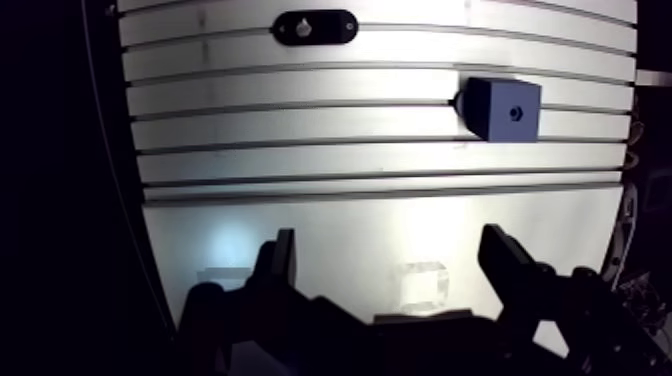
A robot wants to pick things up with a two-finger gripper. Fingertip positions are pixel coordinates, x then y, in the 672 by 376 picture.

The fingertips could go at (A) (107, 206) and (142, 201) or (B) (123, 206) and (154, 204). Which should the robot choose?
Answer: A

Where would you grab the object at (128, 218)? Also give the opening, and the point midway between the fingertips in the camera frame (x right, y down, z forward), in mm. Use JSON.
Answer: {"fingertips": [[113, 212], [140, 205]], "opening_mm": 51, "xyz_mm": [-288, 25, 515]}

